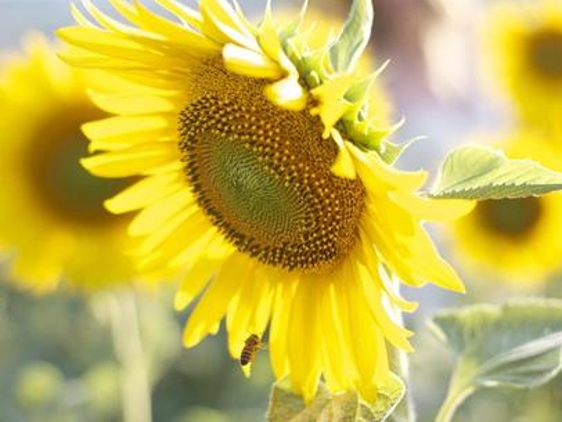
How wide should I open the fingers to get around the yellow petal at <132, 161>? Give it in mm. Return JSON.
Answer: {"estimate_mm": 16}
